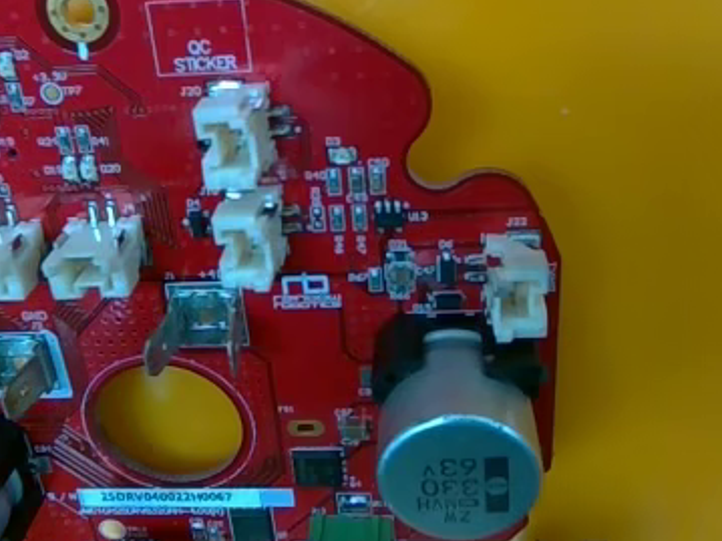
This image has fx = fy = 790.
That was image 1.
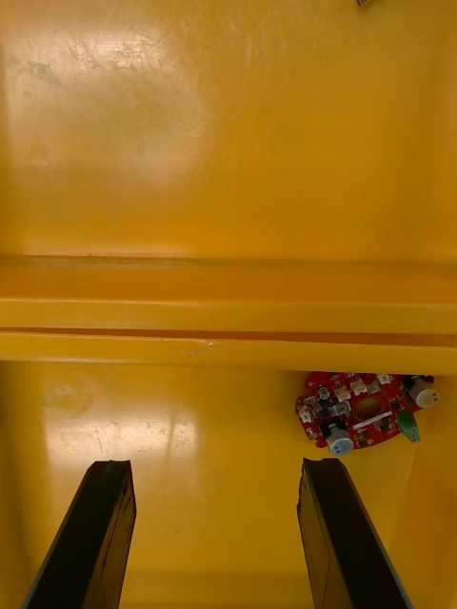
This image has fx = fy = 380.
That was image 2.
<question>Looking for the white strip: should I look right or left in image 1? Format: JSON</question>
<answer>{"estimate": "left"}</answer>
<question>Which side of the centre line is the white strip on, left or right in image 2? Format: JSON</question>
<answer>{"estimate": "right"}</answer>
